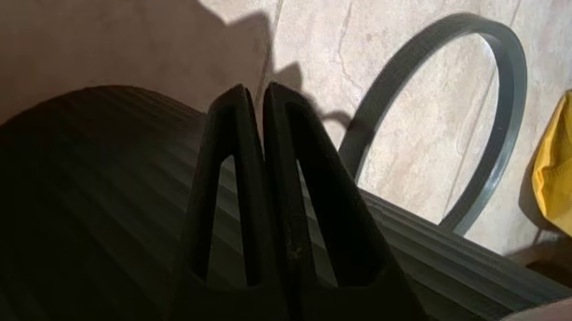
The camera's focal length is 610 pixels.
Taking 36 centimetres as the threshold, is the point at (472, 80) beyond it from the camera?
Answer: Yes.
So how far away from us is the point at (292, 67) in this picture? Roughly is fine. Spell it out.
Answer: Forty centimetres.
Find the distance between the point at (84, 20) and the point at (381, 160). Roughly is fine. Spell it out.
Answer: Thirty-one centimetres.
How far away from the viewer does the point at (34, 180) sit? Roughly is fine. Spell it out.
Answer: Twenty-five centimetres.
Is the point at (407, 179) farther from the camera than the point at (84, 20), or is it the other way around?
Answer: The point at (407, 179).
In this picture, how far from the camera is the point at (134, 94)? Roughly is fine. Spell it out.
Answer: Thirty-one centimetres.
